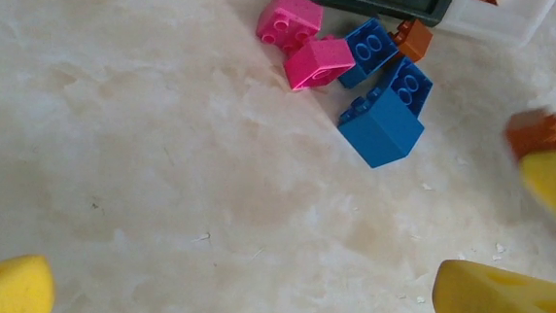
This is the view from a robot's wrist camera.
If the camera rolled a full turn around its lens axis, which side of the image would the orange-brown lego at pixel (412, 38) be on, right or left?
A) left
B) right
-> B) right
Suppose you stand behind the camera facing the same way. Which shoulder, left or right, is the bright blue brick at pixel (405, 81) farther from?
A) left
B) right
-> A) left
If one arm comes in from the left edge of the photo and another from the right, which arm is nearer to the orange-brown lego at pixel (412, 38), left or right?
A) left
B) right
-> B) right
